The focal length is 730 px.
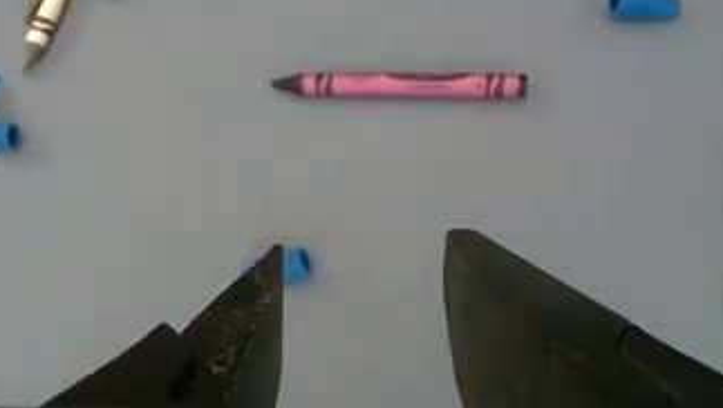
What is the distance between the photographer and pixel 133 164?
271 millimetres

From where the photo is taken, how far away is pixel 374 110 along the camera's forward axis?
0.267 meters

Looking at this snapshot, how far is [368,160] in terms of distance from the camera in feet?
0.863

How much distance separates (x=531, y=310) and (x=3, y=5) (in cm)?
29.1

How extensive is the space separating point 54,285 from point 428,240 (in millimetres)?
138

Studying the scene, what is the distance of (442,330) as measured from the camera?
9.74 inches

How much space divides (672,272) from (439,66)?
10.3 centimetres

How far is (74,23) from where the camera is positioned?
0.944ft

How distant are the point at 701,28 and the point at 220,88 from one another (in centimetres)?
17.5

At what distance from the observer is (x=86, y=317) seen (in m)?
0.259

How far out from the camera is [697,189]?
251 mm

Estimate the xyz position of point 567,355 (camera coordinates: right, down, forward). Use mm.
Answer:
(19, 14, 71)

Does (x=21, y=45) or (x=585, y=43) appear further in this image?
(x=21, y=45)

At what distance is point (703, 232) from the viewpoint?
24.8cm

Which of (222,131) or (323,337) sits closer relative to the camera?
(323,337)

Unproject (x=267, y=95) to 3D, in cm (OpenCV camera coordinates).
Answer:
(-3.6, -4.1, 27.2)

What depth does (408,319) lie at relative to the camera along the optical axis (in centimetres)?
24.9

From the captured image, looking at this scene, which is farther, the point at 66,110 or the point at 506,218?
the point at 66,110

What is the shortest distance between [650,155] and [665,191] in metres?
0.013

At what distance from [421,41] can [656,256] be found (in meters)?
0.108

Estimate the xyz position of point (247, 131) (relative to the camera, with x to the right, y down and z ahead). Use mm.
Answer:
(-43, -28, 270)
